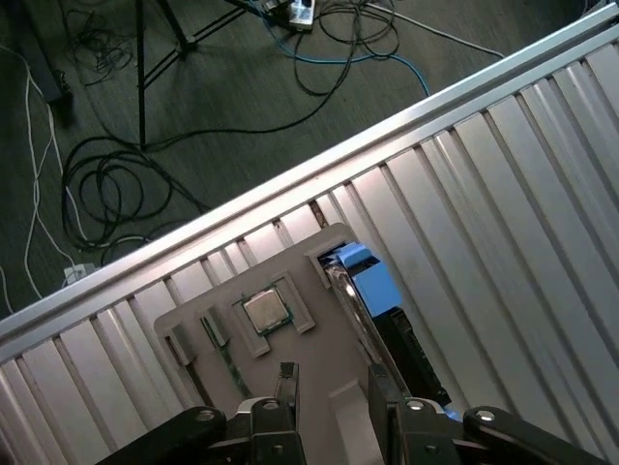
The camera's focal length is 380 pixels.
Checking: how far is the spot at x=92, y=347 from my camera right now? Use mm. Maybe 363 mm.
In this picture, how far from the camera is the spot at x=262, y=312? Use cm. About 35.1 cm from the camera.
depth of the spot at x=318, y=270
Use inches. Approximately 13.0 in.
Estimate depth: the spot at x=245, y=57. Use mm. About 1221 mm from the camera.
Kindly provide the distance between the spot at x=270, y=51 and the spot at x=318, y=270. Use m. About 1.099 m, straight-line.
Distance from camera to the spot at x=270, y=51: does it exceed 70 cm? yes
